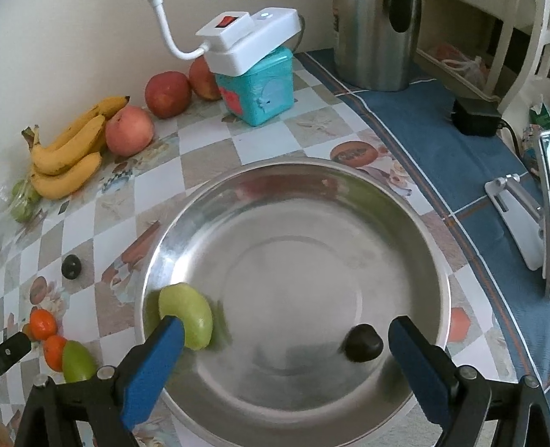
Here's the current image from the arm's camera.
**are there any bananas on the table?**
Yes, there's a bunch of bananas at the upper left.

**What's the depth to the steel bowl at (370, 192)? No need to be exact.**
0.20 metres

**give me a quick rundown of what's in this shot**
A gripper with blue-padded fingers is over a big metal bowl holding a green fruit and a dark one, with bananas and other fruit around it on a table.

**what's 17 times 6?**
102

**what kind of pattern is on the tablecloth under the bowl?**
Checkered, with fruit-like prints

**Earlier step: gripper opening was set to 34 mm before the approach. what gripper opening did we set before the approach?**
34 mm

